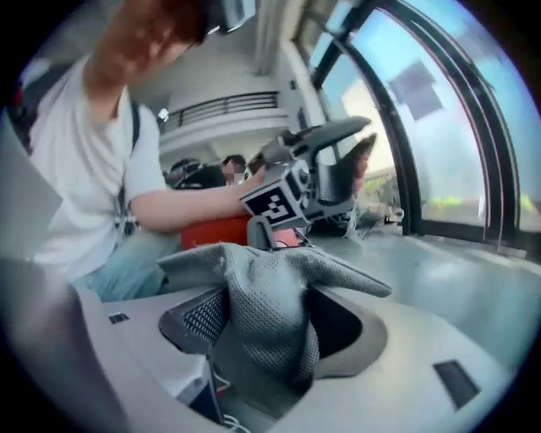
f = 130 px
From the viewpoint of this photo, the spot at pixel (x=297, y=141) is 14.2 centimeters away.
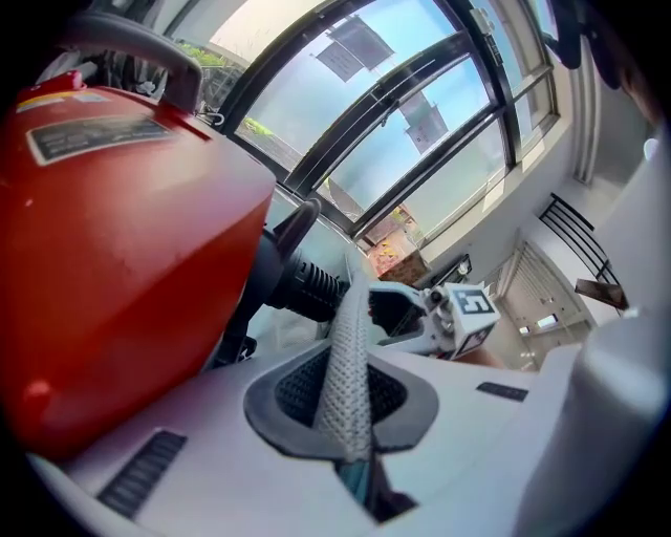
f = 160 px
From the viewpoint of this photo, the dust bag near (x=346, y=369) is 7.4 centimeters away.
